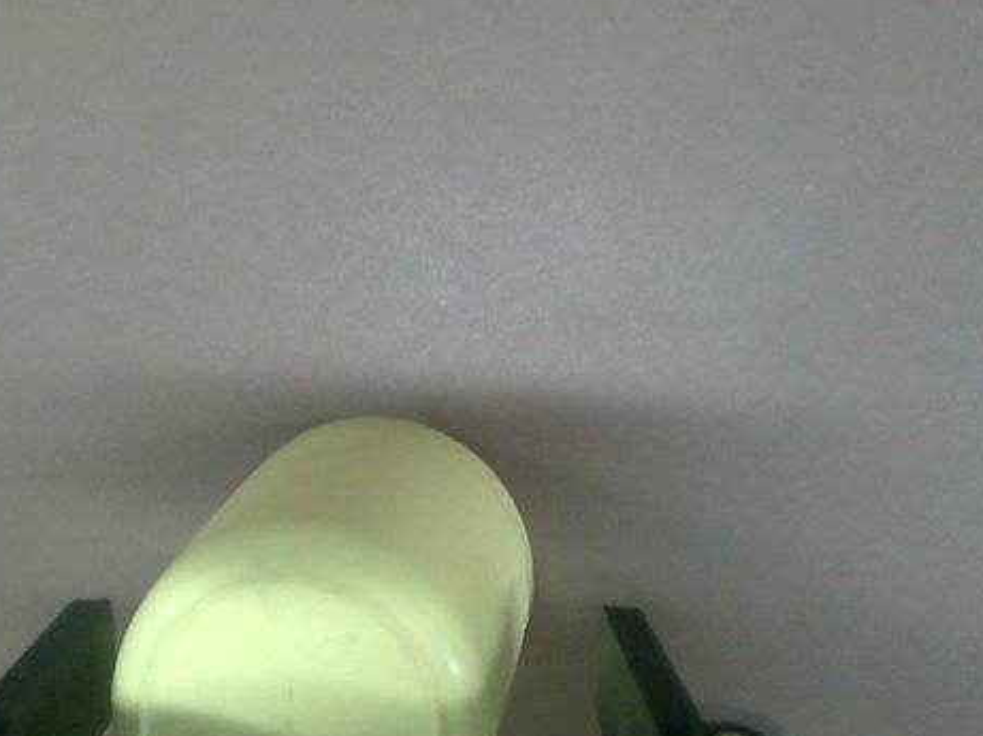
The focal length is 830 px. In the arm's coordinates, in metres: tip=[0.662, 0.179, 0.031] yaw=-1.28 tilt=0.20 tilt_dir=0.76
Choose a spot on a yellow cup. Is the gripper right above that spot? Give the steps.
Yellow cup: at (316, 664)
Spot straight below the gripper: (364, 628)
Offset right in the picture ≈ 0.001 m
Offset up in the picture ≈ 0.009 m (as if seen from straight overhead; perspective puts the point's pixel below the landing spot)
Picture right, in the arm's axes = (cos(yaw), sin(yaw)) = (cos(-1.28), sin(-1.28)) = (0.287, -0.958)
Picture up, in the arm's axes = (-sin(yaw), cos(yaw)) = (0.958, 0.287)
Move = offset right × picture right + offset up × picture up = 0.001 × (0.287, -0.958) + 0.009 × (0.958, 0.287) = (0.009, 0.002) m
Goal = tip + move = (0.662, 0.179) + (0.009, 0.002) = (0.671, 0.181) m
Distance to move = √(0.009² + 0.002²) = 0.009 m
Lined up (within 0.02 m)? 0.009 < 0.02, so yes
